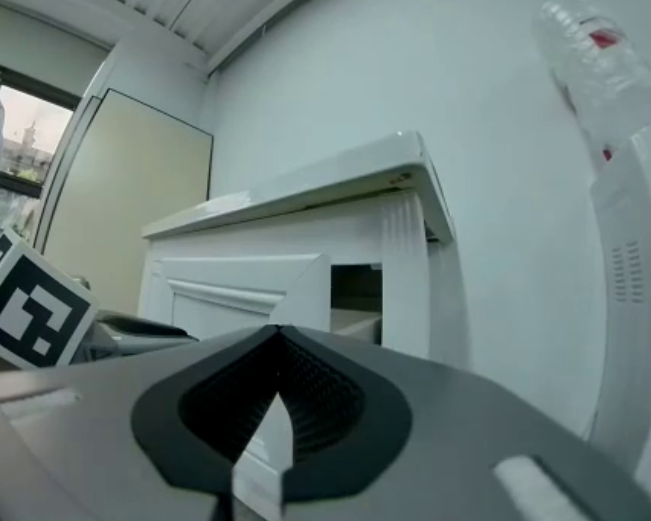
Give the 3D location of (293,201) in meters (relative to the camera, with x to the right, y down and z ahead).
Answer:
(-0.049, -0.092, 0.350)

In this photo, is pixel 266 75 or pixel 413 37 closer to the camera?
pixel 413 37

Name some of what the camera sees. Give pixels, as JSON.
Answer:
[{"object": "open drawer", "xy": [258, 290]}]

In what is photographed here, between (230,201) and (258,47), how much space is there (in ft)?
6.43

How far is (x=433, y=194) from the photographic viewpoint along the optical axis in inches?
11.83

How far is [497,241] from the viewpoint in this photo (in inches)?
22.97

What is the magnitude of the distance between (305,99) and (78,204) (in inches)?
52.33

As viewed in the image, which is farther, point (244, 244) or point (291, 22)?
point (291, 22)

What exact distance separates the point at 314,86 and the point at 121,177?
4.018 feet

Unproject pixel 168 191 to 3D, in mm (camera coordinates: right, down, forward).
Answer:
(-986, -415, 1198)

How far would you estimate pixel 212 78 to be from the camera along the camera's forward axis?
1.75 metres

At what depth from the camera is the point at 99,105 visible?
2.649 ft

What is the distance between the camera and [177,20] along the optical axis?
1.16 meters

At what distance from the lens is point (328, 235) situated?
348mm

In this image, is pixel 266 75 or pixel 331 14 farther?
pixel 266 75

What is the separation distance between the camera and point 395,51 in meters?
0.75

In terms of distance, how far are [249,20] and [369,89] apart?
175.0 cm

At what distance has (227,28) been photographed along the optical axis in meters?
1.38
